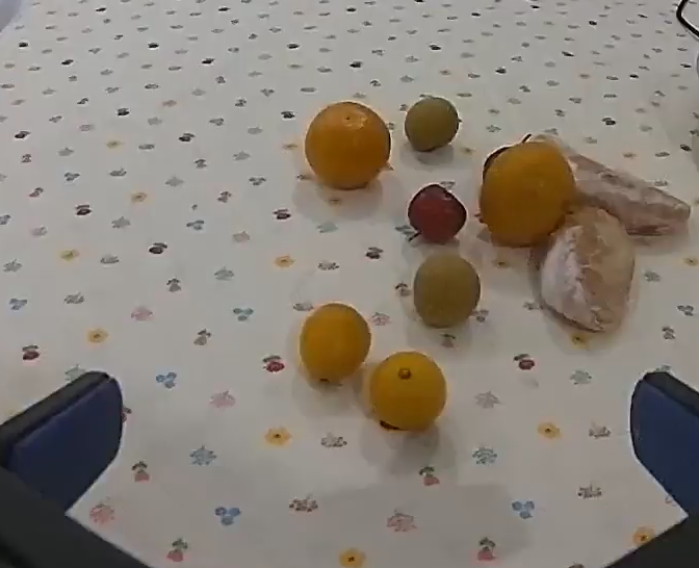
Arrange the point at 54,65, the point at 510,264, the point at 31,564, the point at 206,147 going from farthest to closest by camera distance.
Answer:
the point at 54,65 → the point at 206,147 → the point at 510,264 → the point at 31,564

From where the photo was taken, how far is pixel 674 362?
0.906 ft

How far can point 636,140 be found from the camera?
1.305 feet

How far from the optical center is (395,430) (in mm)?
251

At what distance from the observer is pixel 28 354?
0.872 feet

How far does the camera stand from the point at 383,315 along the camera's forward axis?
29.3 centimetres

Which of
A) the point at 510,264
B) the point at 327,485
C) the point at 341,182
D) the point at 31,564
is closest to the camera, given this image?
the point at 31,564

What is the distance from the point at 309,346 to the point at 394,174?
0.13m

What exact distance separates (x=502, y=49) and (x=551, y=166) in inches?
7.87

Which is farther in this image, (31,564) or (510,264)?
(510,264)

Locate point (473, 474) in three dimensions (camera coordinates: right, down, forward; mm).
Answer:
(39, 61, 239)

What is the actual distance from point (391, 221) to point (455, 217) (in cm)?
3.2

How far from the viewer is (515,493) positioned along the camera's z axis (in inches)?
9.18

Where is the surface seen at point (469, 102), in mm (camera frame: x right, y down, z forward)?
(67, -101, 423)

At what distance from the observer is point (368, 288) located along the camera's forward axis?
11.93 inches

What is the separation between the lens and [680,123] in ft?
1.36

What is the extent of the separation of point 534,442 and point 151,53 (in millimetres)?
334

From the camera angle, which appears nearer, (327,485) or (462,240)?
(327,485)

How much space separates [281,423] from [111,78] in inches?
10.47

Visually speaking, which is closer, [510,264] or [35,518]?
[35,518]

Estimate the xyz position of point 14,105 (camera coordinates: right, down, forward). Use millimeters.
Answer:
(-189, -95, 396)

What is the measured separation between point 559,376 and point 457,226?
8.0cm

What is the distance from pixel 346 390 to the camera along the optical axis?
0.26 meters
